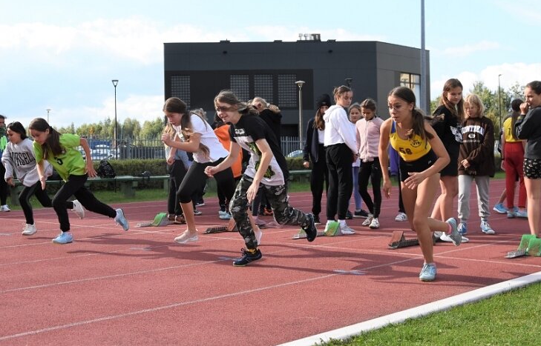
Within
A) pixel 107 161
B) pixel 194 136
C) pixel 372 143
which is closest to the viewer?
pixel 194 136

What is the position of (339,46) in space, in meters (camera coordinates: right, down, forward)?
(5.12, -9.41, 58.54)

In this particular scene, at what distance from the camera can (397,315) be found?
564 centimetres

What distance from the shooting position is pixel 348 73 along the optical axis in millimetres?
58694

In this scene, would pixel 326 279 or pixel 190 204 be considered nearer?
pixel 326 279

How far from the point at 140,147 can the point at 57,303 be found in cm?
2125

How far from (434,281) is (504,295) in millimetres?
960

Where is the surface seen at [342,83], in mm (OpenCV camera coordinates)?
(5416, -6756, 59408)

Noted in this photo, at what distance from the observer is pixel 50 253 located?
9.75m

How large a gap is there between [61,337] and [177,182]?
24.9 ft

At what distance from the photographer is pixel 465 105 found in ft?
33.9

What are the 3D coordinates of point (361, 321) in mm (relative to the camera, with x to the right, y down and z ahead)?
(655, 1070, 5655)

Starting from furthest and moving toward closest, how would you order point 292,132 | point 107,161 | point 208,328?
point 292,132 > point 107,161 > point 208,328

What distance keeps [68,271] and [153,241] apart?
2.43 m

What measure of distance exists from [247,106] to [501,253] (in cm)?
335

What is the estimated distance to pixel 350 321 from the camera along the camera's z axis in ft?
18.7

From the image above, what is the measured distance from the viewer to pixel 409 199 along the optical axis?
752 cm

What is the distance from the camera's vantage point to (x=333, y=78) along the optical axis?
5825 centimetres

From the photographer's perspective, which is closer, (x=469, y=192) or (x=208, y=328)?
(x=208, y=328)

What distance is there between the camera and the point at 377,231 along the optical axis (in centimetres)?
1143

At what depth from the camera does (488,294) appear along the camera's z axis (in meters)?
6.31

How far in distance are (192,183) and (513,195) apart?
20.1 feet

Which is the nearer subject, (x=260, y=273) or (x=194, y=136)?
(x=260, y=273)
